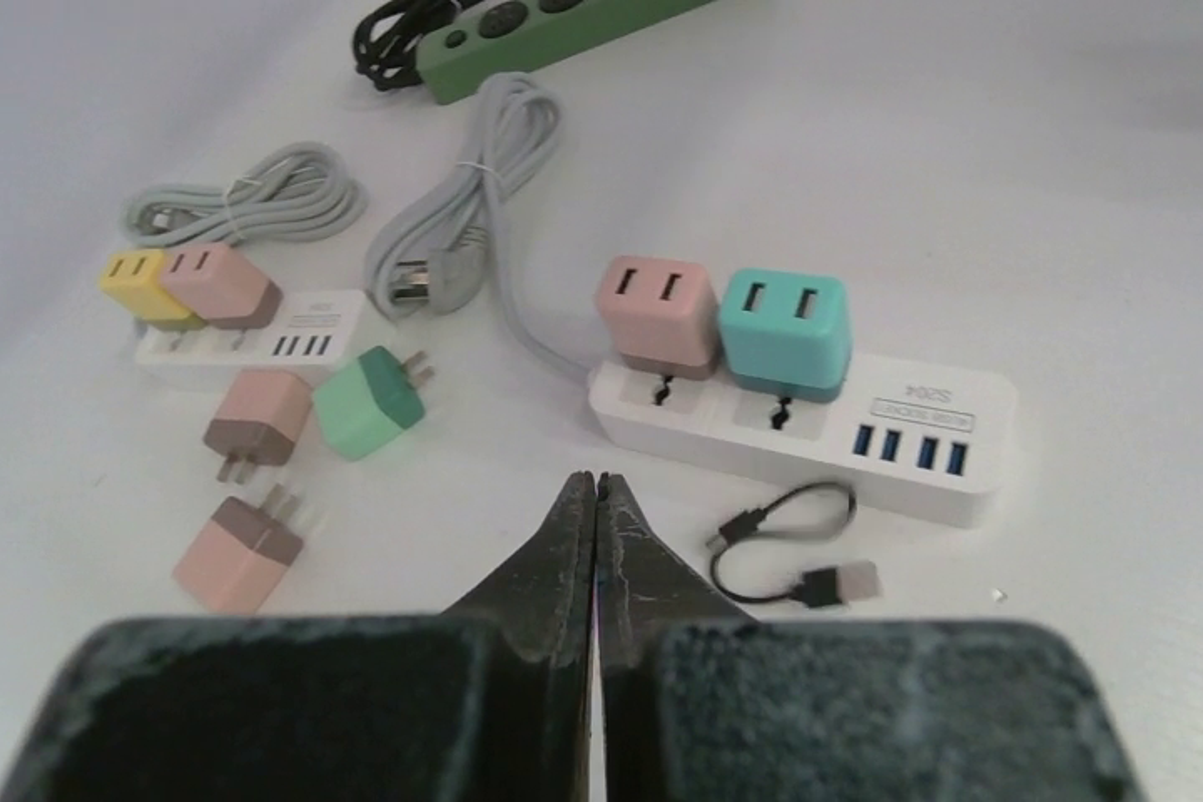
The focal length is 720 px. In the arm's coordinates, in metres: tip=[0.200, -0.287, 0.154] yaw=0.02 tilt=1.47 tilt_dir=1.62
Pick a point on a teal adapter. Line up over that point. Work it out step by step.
Teal adapter: at (786, 326)
Where the gripper would land: (723, 655)
Error right in the picture ~ 0.044 m
Error up in the picture ~ 0.084 m
Picture right, in the arm's axes = (cos(yaw), sin(yaw)) = (cos(0.02), sin(0.02)) = (1.000, 0.020)
Picture up, in the arm's axes = (-sin(yaw), cos(yaw)) = (-0.020, 1.000)
Move = error right * picture right + error up * picture up = 0.044 * (1.000, 0.020) + 0.084 * (-0.020, 1.000) = (0.042, 0.085) m
Target = tip + move = (0.200, -0.287) + (0.042, 0.085) = (0.242, -0.202) m
Length of the move = sqrt(0.042**2 + 0.085**2) = 0.095 m
Lined up before moving (within 0.02 m)? 0.095 >= 0.02, so no
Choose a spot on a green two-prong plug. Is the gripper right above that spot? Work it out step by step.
Green two-prong plug: at (368, 405)
Where the gripper would land: (723, 655)
Error right in the picture ~ -0.156 m
Error up in the picture ~ 0.123 m
Picture right, in the arm's axes = (cos(yaw), sin(yaw)) = (cos(0.02), sin(0.02)) = (1.000, 0.020)
Picture up, in the arm's axes = (-sin(yaw), cos(yaw)) = (-0.020, 1.000)
Move = error right * picture right + error up * picture up = -0.156 * (1.000, 0.020) + 0.123 * (-0.020, 1.000) = (-0.158, 0.120) m
Target = tip + move = (0.200, -0.287) + (-0.158, 0.120) = (0.042, -0.167) m
Length of the move = sqrt((-0.158)**2 + 0.120**2) = 0.198 m
Lined up (within 0.02 m)? 0.198 >= 0.02, so no
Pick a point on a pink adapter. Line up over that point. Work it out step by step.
Pink adapter: at (209, 276)
Where the gripper would land: (723, 655)
Error right in the picture ~ -0.230 m
Error up in the picture ~ 0.187 m
Picture right, in the arm's axes = (cos(yaw), sin(yaw)) = (cos(0.02), sin(0.02)) = (1.000, 0.020)
Picture up, in the arm's axes = (-sin(yaw), cos(yaw)) = (-0.020, 1.000)
Move = error right * picture right + error up * picture up = -0.230 * (1.000, 0.020) + 0.187 * (-0.020, 1.000) = (-0.234, 0.182) m
Target = tip + move = (0.200, -0.287) + (-0.234, 0.182) = (-0.034, -0.105) m
Length of the move = sqrt((-0.234)**2 + 0.182**2) = 0.296 m
Lined up before moving (within 0.02 m)? 0.296 >= 0.02, so no
